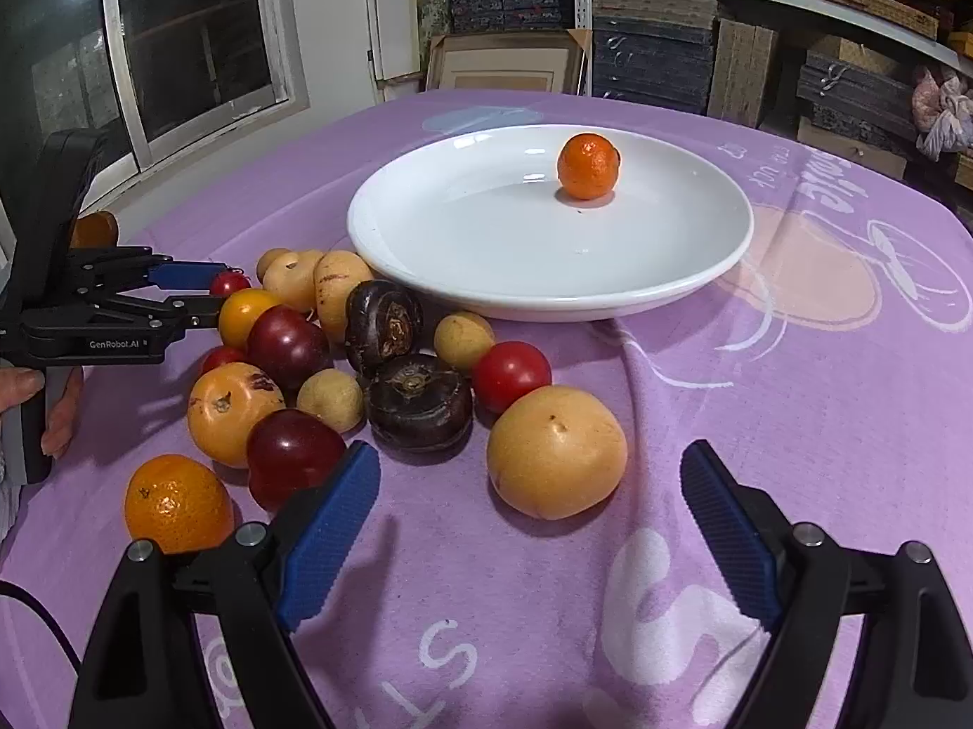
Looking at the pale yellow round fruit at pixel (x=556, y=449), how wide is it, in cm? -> About 4.7 cm across.
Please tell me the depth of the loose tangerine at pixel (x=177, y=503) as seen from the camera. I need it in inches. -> Roughly 4.1 in from the viewpoint.
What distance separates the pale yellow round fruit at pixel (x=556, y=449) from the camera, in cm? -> Depth: 12.8 cm.
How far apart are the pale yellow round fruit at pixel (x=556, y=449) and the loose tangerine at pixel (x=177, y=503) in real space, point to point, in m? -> Roughly 0.135 m in a straight line.
